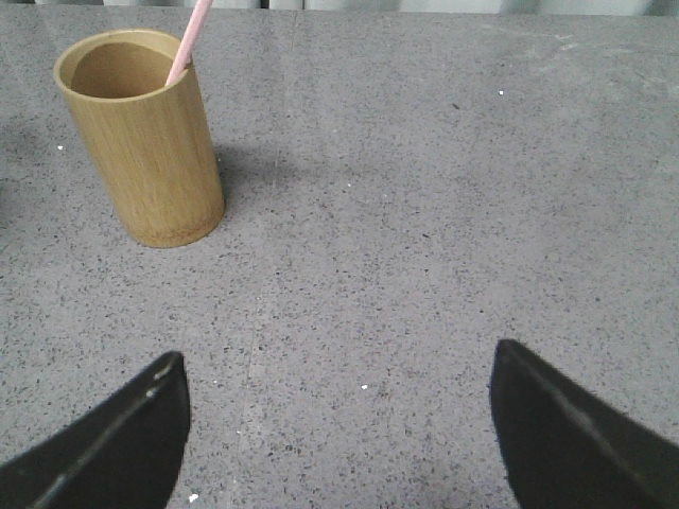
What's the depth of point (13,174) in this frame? 439 millimeters
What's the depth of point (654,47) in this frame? 577 millimeters
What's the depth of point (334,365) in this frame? 323 millimeters
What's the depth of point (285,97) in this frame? 516 millimeters
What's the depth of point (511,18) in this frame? 621 millimeters
